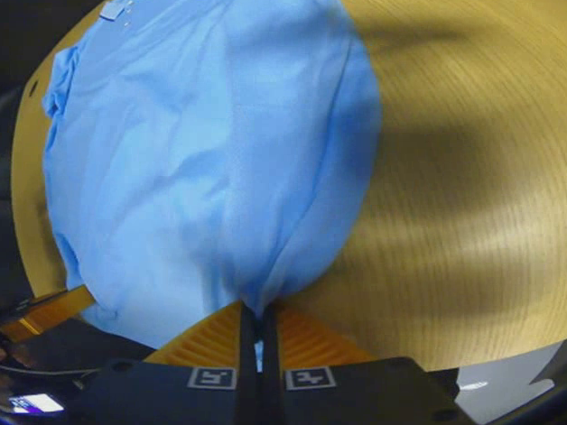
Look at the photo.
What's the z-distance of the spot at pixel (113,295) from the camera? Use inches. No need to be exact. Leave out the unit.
9

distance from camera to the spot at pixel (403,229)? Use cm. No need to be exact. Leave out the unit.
14

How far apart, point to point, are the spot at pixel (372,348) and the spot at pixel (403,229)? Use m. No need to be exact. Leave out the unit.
0.08

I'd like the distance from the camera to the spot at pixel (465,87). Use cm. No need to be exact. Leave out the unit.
12

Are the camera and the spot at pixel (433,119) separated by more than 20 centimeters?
no

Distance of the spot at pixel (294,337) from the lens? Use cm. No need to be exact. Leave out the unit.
11

